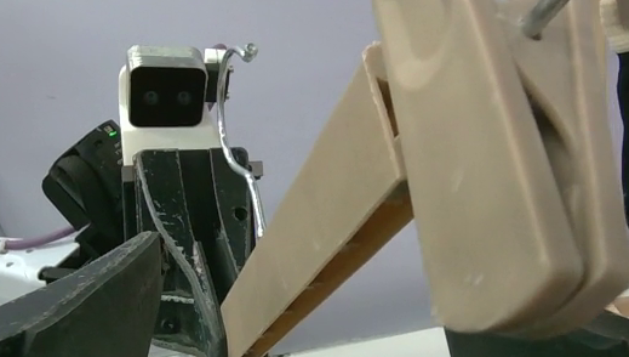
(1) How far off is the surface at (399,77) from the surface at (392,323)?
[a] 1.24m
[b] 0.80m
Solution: b
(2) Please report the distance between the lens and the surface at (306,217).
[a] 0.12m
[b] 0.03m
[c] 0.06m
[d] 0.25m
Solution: a
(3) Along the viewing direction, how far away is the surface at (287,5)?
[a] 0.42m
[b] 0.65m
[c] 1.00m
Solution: b
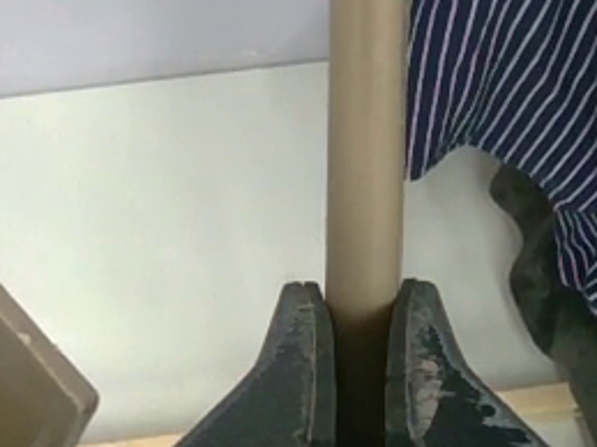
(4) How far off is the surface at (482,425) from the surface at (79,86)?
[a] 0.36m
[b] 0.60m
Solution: b
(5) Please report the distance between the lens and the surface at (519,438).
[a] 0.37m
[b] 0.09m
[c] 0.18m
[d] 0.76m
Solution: b
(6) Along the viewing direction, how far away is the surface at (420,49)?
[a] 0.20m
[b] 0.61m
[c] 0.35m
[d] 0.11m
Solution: c
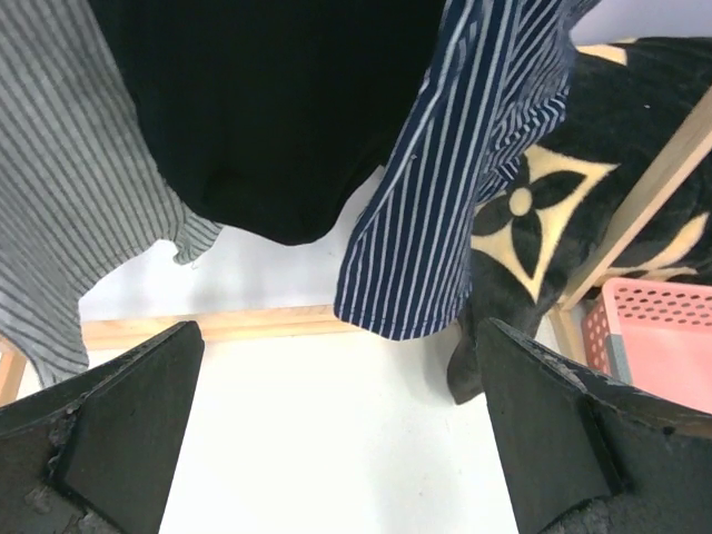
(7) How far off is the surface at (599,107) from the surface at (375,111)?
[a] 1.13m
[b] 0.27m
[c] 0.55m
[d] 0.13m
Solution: b
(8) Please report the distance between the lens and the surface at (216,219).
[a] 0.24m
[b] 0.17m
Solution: a
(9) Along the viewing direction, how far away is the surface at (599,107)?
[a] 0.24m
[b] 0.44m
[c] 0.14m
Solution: b
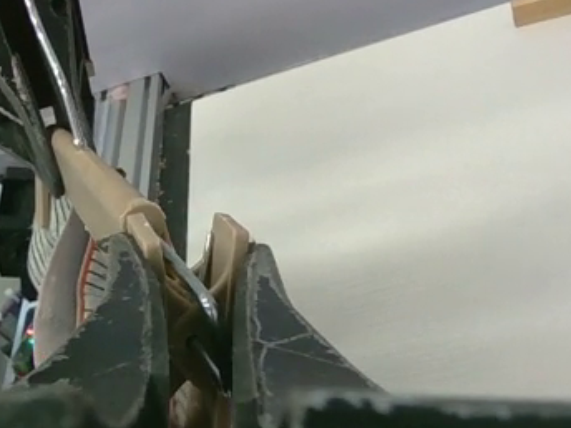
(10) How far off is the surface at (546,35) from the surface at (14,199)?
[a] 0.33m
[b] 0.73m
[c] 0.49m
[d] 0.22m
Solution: c
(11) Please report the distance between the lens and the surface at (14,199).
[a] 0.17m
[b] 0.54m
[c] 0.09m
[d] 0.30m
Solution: b
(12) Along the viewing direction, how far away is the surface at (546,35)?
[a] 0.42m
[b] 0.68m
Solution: b
